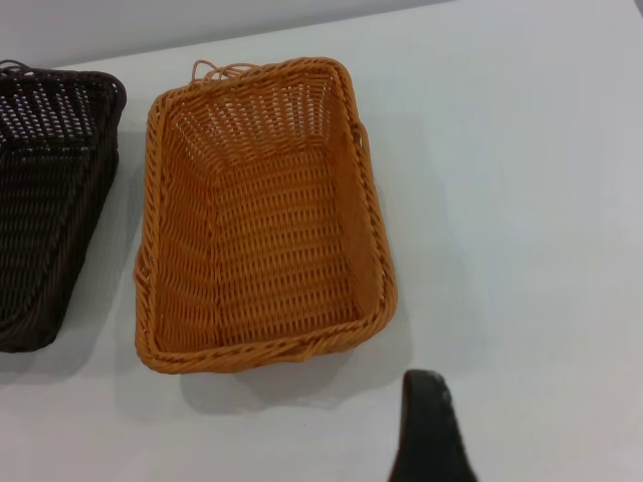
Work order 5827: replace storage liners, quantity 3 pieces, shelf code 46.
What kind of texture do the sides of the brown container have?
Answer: A woven, wicker-like texture
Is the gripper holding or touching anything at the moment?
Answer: No, the gripper doesn't appear to be holding or touching anything.
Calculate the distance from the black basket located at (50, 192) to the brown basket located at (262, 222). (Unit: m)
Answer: 0.234
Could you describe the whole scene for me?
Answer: Two empty baskets, one brown and one black, sit side by side on a plain white surface. The black one is cut off by the left edge of the photo. A blurry dark shape, probably part of the gripper, pokes in from the bottom.
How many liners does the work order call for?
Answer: The work order calls for 3 pieces.
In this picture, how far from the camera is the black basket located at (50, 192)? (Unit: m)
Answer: 0.633
